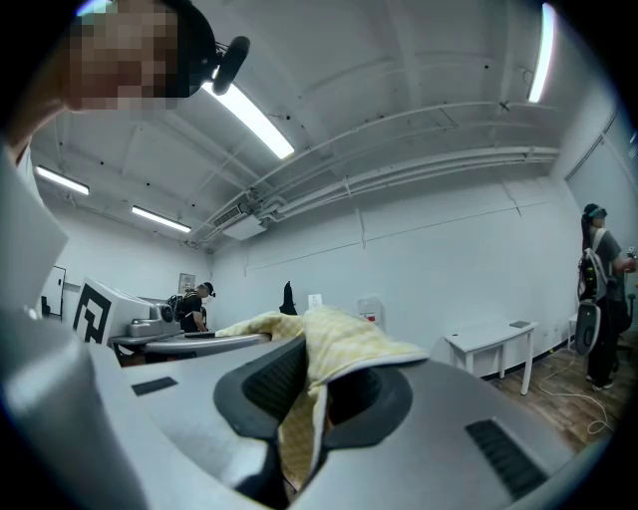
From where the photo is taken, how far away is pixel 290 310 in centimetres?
201.0

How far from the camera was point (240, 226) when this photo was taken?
256.5 cm

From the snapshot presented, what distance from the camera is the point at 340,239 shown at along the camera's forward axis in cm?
223.3

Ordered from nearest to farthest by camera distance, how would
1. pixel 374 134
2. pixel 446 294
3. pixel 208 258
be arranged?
pixel 446 294
pixel 374 134
pixel 208 258

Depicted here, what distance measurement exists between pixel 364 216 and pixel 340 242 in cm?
53.0

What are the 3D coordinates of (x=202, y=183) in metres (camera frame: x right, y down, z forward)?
(-2.056, -1.349, 2.080)

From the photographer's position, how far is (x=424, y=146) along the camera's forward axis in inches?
67.60

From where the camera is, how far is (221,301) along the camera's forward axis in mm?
3287

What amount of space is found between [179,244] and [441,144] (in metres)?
5.843

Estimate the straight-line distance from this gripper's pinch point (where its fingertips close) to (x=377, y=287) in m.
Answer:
1.886

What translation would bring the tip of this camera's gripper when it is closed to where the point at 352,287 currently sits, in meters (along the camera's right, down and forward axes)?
(0.445, 0.313, 1.862)

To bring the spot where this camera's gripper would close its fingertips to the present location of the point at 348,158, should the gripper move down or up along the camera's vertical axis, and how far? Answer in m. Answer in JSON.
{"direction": "up", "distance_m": 1.445}

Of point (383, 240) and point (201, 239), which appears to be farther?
point (201, 239)

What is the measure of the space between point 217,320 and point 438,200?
500.6cm

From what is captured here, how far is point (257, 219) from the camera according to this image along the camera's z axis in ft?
8.050

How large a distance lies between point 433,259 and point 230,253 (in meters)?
4.200

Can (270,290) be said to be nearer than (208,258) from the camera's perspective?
Yes

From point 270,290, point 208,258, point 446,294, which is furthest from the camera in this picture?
point 208,258

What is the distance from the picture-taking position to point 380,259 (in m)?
1.887

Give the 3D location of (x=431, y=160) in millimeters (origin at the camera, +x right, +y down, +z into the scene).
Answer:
(1256, -1123, 1278)

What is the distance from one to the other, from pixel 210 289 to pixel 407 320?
2698 millimetres

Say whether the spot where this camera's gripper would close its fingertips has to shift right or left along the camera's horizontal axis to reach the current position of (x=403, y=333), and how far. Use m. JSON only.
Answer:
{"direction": "right", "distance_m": 0.991}

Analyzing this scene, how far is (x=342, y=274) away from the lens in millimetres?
2085

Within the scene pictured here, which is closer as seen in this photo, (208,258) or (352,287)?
(352,287)

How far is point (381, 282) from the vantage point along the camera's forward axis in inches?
71.21

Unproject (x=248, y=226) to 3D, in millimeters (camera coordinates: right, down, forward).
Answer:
(-1322, -627, 2607)

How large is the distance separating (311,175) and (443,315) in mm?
2513
